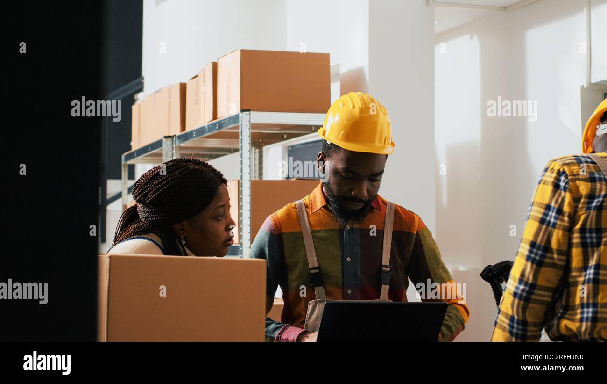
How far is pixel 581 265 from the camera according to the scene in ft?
3.84

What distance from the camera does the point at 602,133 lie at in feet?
4.40

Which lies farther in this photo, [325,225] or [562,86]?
[562,86]

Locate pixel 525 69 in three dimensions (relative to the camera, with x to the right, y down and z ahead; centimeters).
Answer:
(144, -79, 407)

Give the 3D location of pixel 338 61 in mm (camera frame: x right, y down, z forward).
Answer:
(215, -799, 3840)

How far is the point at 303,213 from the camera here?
2.02 meters

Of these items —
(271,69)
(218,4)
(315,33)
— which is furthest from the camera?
(218,4)

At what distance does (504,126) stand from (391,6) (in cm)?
122

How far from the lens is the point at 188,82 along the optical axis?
4168 millimetres

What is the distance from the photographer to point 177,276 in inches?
38.4

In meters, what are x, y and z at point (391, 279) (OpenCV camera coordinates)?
(0.28, 0.28, 1.99)

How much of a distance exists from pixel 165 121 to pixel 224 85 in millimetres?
1058

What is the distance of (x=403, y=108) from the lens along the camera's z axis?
12.0 ft

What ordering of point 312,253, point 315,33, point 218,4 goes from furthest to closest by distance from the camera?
point 218,4 > point 315,33 > point 312,253

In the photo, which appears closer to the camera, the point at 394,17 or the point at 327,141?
the point at 327,141

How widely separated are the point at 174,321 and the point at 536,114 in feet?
11.5

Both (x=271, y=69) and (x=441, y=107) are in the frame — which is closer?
(x=271, y=69)

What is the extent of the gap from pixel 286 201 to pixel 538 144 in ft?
5.55

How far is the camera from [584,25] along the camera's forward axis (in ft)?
11.8

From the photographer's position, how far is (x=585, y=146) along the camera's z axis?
1474 millimetres

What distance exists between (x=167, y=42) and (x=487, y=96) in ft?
9.49

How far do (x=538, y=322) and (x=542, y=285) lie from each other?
0.07 m

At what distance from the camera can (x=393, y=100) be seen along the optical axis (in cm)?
362
